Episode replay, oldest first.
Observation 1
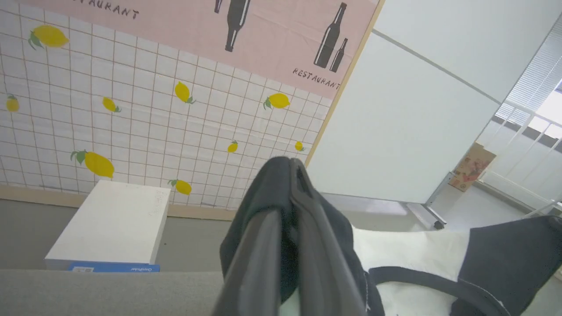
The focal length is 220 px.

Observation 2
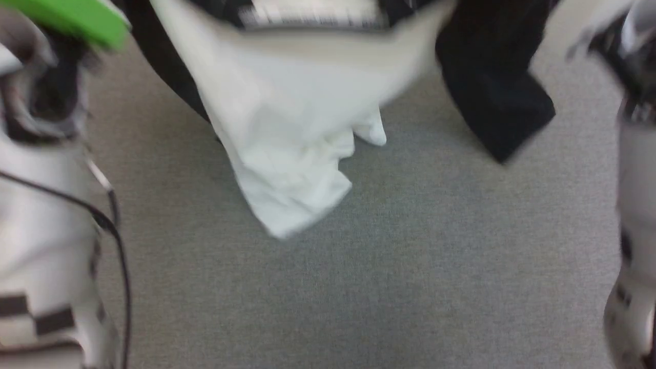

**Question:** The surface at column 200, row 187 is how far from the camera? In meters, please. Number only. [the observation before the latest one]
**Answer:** 0.801

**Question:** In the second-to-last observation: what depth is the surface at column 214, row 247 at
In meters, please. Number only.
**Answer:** 0.803

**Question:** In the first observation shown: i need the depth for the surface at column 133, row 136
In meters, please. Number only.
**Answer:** 0.650

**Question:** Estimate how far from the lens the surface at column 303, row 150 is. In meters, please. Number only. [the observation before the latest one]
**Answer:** 0.825

